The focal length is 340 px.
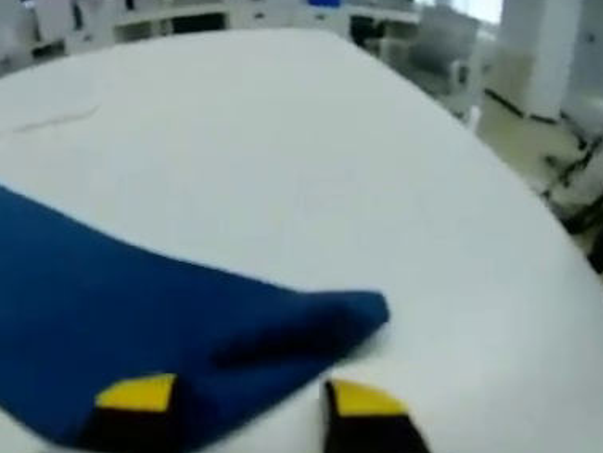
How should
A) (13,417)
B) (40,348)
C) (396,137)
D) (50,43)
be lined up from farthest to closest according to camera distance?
(50,43)
(396,137)
(40,348)
(13,417)

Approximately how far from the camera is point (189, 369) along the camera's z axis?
0.122 meters

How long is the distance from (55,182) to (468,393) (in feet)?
1.053

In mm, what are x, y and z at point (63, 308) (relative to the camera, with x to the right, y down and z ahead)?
(-119, 43, 135)

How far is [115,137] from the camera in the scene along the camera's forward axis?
287 mm

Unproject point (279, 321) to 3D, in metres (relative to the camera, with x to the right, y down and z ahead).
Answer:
(-0.008, 0.038, 0.130)

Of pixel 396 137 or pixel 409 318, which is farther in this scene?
pixel 396 137

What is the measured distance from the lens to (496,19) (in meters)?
3.583

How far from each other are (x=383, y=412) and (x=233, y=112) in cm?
31.6

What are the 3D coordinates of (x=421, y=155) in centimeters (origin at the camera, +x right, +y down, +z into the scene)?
(10.9, -6.2, 28.2)

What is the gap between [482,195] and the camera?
0.243 meters

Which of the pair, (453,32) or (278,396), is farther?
(453,32)

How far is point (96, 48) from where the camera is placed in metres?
1.720

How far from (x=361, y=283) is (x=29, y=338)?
6.79 inches

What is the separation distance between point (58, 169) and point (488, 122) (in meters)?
3.327

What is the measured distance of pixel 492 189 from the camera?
0.252 m

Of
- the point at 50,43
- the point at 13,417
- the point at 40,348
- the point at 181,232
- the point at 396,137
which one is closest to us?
the point at 13,417

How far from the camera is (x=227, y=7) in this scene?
6.053 feet

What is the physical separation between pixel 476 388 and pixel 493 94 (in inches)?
165.19

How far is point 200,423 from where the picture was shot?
104 mm

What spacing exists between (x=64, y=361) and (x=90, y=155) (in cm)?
21.6

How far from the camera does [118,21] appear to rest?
1.728 m

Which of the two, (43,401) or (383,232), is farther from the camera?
(383,232)
